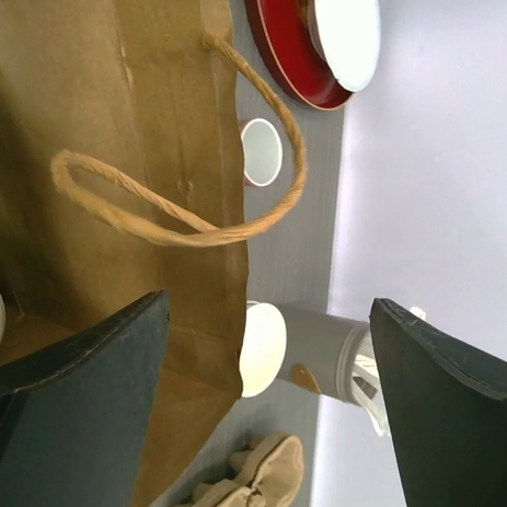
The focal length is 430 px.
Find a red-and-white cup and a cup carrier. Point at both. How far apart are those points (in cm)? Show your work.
Red-and-white cup: at (261, 153), depth ≈ 47.0 cm
Cup carrier: at (253, 484), depth ≈ 52.3 cm
Offset in the image plane ≈ 39.3 cm
Depth offset = 52.3 − 47.0 = 5.3 cm
Straight-line distance = √(offset in the image plane² + depth offset²) = √(39.3² + 5.3²) = 39.7 cm
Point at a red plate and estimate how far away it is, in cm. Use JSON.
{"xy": [290, 67], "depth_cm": 59.5}
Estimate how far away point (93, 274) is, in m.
0.22
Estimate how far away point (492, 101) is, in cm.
63.4
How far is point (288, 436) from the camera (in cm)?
57.8
